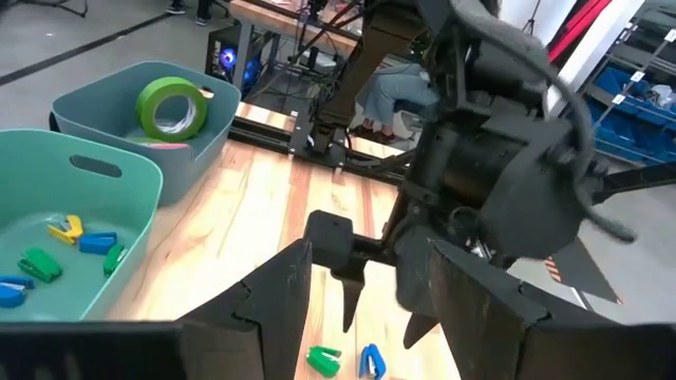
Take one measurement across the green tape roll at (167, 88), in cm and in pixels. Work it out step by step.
True size ≈ 11.9 cm
Edges: (136, 109), (206, 109)
Apparent size = 206 - 136 = 70 px
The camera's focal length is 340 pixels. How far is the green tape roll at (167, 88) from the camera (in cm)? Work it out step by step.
Distance = focal length · true size / apparent size = 340 · 11.9 / 70 = 57.8 cm
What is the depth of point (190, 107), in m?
0.636
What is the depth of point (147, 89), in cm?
56.2
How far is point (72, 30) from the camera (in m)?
2.683
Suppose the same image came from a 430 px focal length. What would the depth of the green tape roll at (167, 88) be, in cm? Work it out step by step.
Distance = focal length · true size / apparent size = 430 · 11.9 / 70 = 73.1 cm
